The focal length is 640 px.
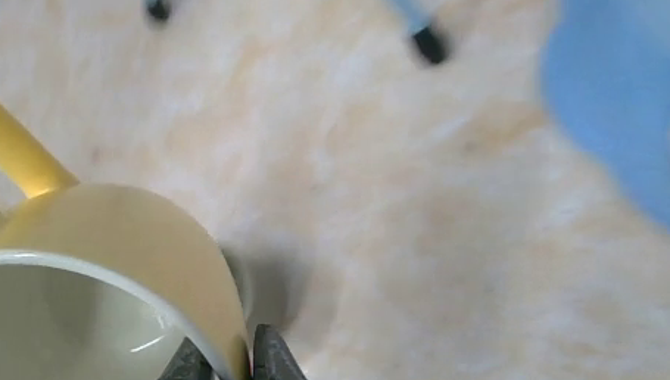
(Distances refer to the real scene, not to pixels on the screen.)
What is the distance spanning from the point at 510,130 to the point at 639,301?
4.54 inches

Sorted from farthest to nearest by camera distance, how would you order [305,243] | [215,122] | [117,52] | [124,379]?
[117,52], [215,122], [305,243], [124,379]

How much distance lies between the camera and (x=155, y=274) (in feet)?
0.364

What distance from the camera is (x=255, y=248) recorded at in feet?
1.404

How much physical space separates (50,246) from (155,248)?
2.3cm

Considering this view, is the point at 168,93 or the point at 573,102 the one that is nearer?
the point at 573,102

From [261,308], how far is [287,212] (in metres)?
0.078

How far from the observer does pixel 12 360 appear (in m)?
0.150

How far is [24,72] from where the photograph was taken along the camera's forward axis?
60.2 centimetres

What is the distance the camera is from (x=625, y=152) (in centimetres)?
34.0

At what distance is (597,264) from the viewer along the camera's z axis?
34.0 centimetres

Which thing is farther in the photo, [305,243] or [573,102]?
[305,243]

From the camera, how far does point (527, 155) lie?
37.3 centimetres

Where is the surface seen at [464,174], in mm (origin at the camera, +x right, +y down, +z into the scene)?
(74, -8, 385)

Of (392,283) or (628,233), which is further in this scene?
(392,283)

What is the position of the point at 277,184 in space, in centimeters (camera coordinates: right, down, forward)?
(-4.0, -0.3, 43.7)

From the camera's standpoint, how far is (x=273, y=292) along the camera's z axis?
40.3cm

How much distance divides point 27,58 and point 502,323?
20.19 inches

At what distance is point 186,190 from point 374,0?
0.188 m

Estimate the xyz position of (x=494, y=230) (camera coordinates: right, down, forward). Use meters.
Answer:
(0.087, 0.023, 0.367)

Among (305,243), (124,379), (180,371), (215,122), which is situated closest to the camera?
(180,371)

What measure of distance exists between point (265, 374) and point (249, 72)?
0.395m

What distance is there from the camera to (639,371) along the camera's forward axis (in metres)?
0.316
